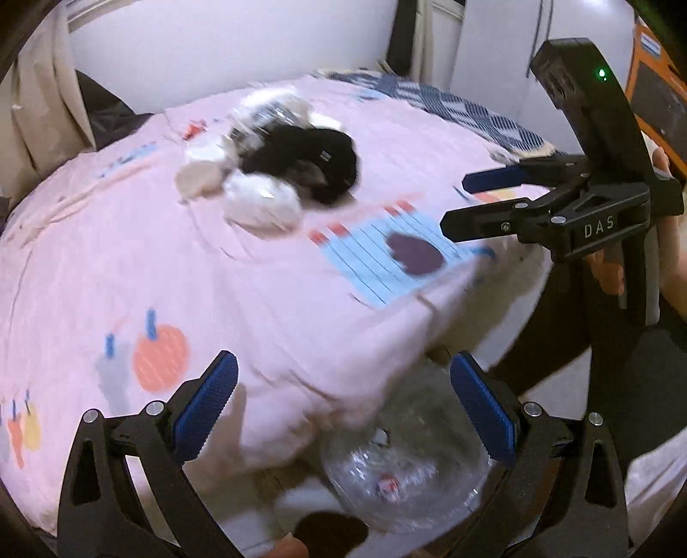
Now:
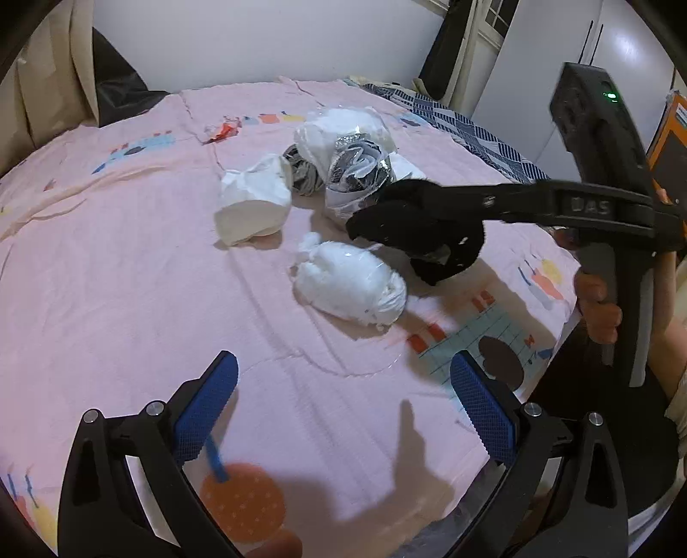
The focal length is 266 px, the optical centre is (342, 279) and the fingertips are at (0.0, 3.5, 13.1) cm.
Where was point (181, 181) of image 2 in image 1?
[162, 170]
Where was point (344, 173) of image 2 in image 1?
[257, 130]
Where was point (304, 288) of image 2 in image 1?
[227, 210]
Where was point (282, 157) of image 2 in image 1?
[225, 135]
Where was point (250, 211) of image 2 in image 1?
[195, 171]
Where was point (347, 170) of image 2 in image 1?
[255, 125]
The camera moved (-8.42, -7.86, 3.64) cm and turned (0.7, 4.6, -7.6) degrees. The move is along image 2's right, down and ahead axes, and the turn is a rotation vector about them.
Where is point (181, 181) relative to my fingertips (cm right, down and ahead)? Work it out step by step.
Same point in image 1: (162, 170)
Lens distortion: too large to triangulate
Depth ≈ 23.4 cm
Right of the camera ≈ -17.4 cm
Down from the camera ≈ -10.6 cm
Offset = (right, down, depth) − fingertips = (-17.4, -10.6, 23.4) − (0.0, 3.5, 13.1) = (-17.4, -14.1, 10.3) cm
Between the fingers? no
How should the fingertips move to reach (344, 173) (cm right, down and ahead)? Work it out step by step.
Same point in image 1: (257, 130)
Lens distortion: too large to triangulate
Depth ≈ 18.2 cm
Right of the camera ≈ 0.1 cm
Down from the camera ≈ -7.7 cm
Offset = (right, down, depth) − fingertips = (0.1, -7.7, 18.2) − (0.0, 3.5, 13.1) = (0.1, -11.2, 5.1) cm
Between the fingers? no
